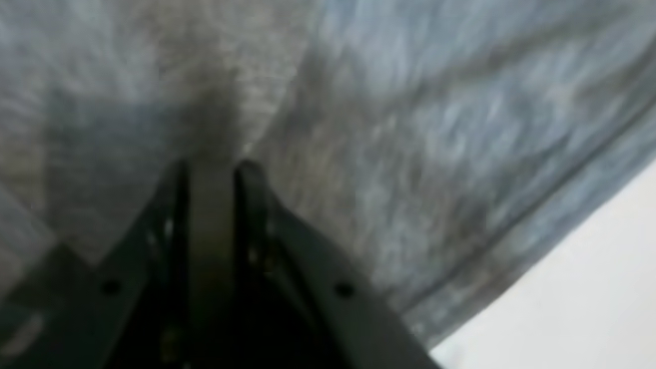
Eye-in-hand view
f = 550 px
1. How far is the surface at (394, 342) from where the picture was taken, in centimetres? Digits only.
7.4
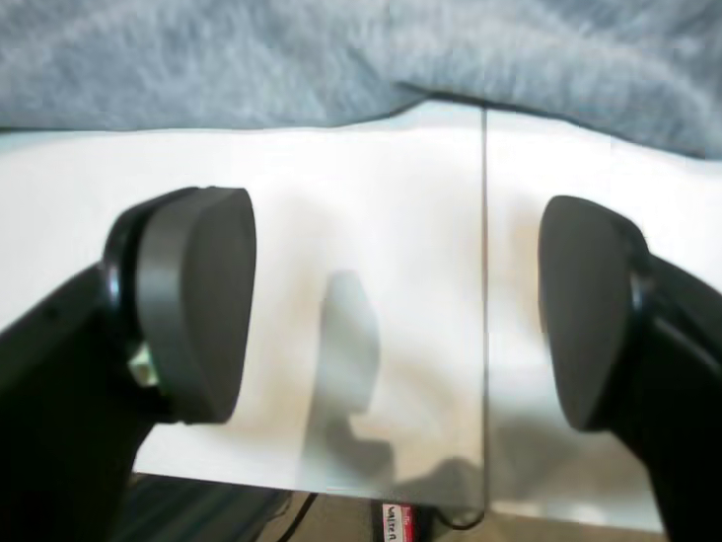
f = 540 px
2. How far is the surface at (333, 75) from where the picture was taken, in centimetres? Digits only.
17.1
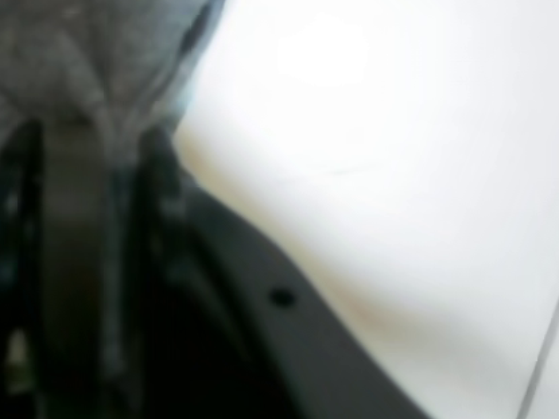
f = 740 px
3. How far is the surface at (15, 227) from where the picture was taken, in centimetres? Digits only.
9.0
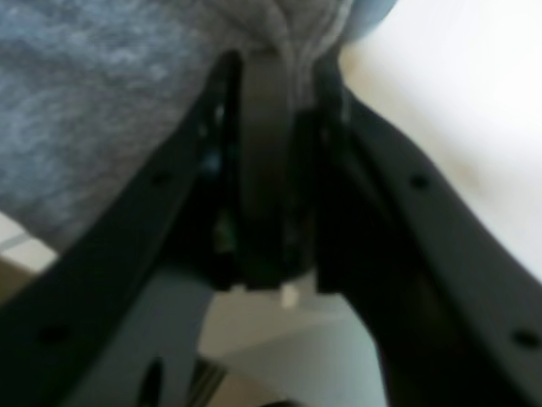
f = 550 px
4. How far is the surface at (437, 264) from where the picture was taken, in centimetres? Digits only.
6.6
